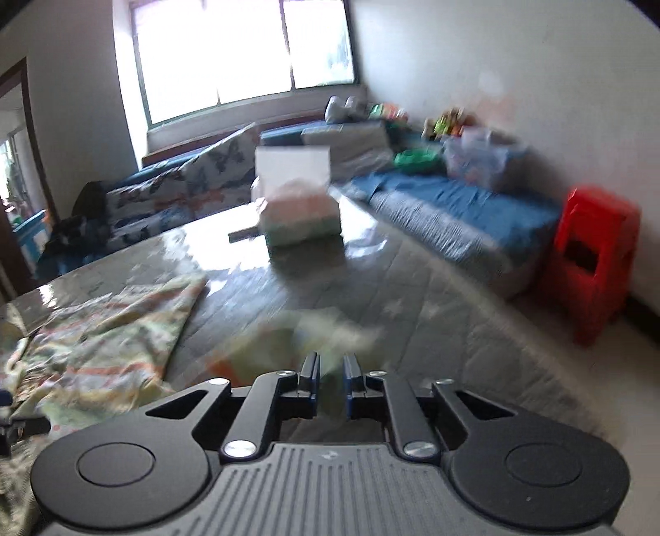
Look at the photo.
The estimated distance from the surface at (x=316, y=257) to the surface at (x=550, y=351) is 0.30 m.
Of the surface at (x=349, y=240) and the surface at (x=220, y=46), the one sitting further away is the surface at (x=220, y=46).
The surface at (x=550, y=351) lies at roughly 0.22 m from the camera.
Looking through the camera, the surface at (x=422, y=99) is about 1.91 m away.
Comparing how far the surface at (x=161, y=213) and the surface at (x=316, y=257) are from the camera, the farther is the surface at (x=161, y=213).
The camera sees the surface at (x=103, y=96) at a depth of 1.35 m.
